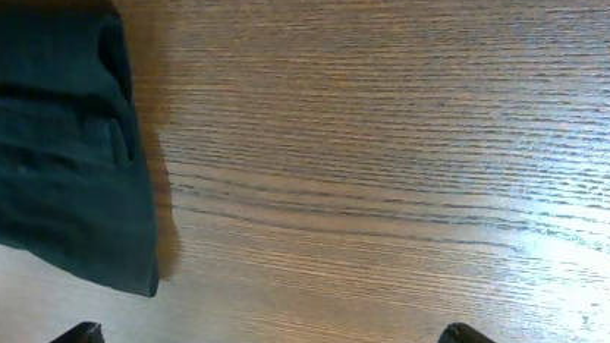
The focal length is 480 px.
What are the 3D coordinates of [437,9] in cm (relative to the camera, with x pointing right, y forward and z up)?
(4.3, 15.7, 5.2)

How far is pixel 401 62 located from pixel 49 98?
0.475 ft

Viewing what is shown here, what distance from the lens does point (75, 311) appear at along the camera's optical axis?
0.308 m

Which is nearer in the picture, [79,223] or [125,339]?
[79,223]

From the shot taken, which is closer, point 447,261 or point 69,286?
point 447,261

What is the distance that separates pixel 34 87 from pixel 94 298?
155 millimetres

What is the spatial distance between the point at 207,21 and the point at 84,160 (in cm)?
9.0

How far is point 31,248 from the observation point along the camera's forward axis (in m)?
0.266

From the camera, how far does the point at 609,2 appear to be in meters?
0.146

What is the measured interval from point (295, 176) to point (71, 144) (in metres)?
0.100

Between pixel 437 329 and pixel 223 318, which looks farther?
pixel 223 318

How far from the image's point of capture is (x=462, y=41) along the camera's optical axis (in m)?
0.161

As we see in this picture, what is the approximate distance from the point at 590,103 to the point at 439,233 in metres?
0.074

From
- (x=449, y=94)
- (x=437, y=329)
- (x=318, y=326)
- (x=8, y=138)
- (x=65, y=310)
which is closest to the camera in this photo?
(x=449, y=94)

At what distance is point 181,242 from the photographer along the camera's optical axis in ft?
0.805

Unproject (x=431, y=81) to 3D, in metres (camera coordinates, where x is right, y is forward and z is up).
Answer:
(0.044, 0.170, 0.032)

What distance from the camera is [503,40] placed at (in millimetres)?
158

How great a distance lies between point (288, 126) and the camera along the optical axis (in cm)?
19.3

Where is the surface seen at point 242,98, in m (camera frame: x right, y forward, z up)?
(-0.025, 0.191, 0.029)

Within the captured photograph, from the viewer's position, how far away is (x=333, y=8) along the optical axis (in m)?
0.164

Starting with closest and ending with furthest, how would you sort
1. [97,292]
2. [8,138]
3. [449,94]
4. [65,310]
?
1. [449,94]
2. [8,138]
3. [97,292]
4. [65,310]

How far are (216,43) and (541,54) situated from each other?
113 millimetres

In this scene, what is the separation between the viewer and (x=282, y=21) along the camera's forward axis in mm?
171
